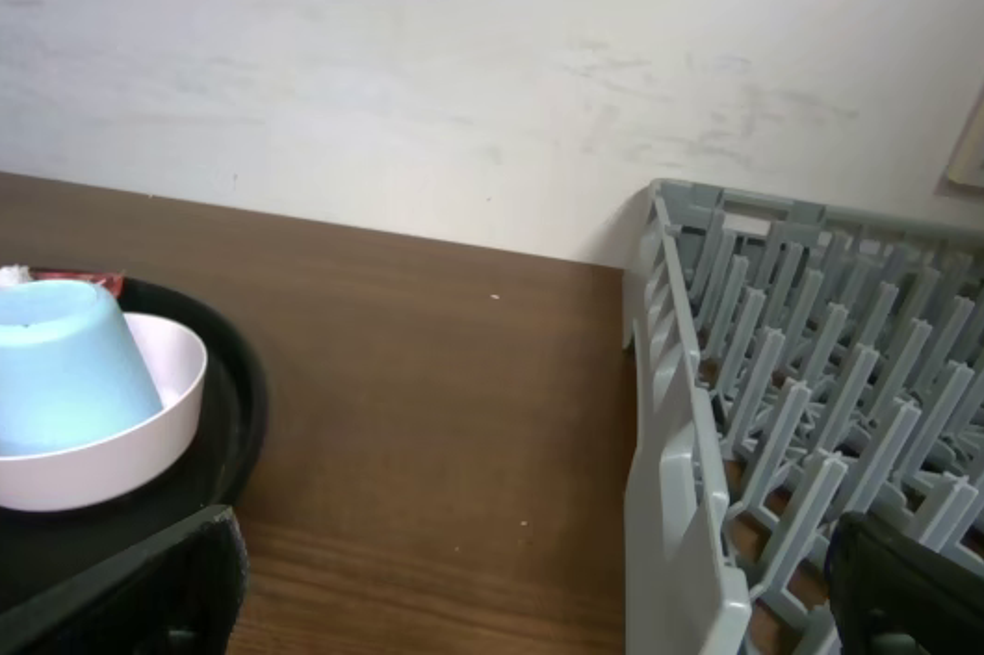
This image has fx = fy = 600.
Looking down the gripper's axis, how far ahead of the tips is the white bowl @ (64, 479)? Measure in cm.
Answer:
13.8
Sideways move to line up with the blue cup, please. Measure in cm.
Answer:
20.5 to the left
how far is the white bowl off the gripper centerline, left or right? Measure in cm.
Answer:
20.7 to the left
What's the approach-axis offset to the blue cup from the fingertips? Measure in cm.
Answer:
15.2
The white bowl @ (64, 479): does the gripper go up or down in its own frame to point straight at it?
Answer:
down
